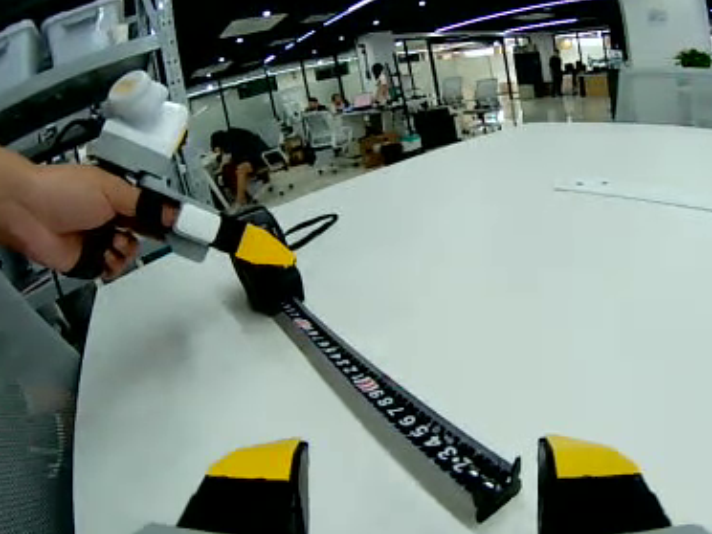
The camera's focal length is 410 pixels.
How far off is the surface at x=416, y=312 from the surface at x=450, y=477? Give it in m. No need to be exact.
Around 0.16 metres.

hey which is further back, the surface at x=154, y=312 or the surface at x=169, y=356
The surface at x=154, y=312.

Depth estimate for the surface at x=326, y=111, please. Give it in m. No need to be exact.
Around 5.04 metres.

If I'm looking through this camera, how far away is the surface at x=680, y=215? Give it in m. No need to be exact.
Around 0.31 metres.

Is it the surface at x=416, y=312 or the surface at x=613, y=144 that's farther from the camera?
The surface at x=613, y=144.

